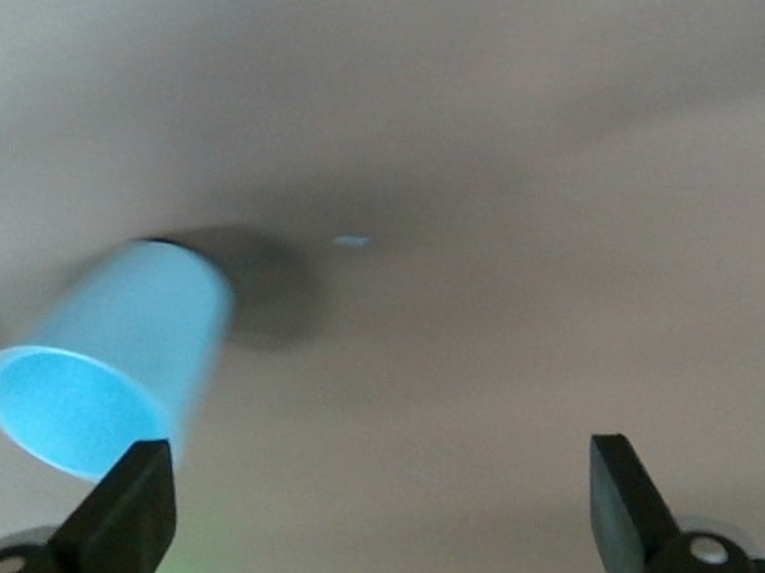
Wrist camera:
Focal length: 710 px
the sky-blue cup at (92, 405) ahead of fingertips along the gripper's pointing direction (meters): 0.129
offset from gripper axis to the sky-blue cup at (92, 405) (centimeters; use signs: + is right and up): [-13.1, -4.7]
